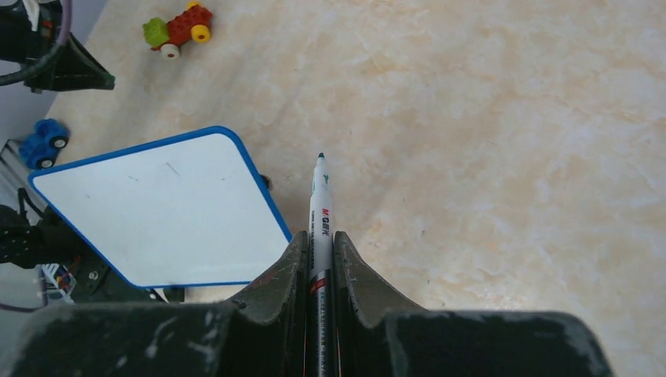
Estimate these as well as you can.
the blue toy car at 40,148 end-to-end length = 9.6 centimetres
